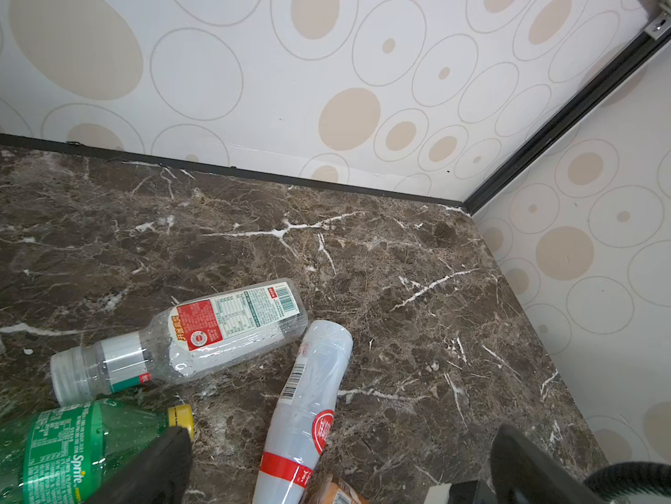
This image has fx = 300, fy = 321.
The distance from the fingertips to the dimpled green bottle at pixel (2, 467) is 22.0 cm.
